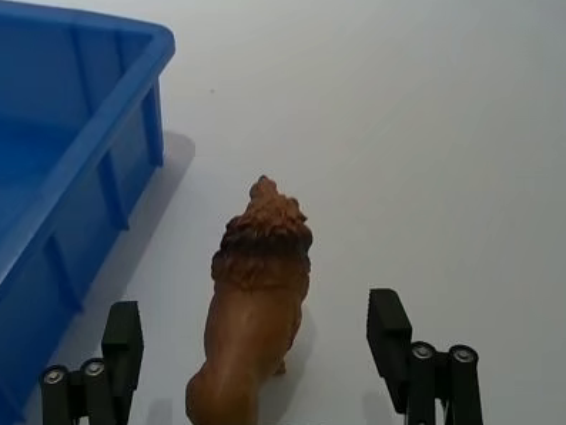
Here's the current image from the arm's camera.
1. What depth does the camera see the reddish-brown doll @ 255,297 at? A rough figure will do.
18 centimetres or so.
2. How far into the scene is the blue box @ 70,24, counting from the camera? A rough figure will do.
26 centimetres.
3. Range to point 281,317? A rough figure will do.
I'd say 18 centimetres.
4. In this photo, does point 301,372 lie less than 10 centimetres from the point the shot was taken from?
No.
5. Distance, point 36,47 to the reddish-brown doll @ 255,297? A rough figure will do.
~18 centimetres
6. Estimate the distance from the camera to point 44,246. A rough figure will do.
That's 19 centimetres.
7. Any idea how far point 281,317 is from the blue box @ 70,24? A rough figure will do.
approx 17 centimetres
8. Quick one: depth of point 36,47? A rough figure will do.
27 centimetres from the camera.
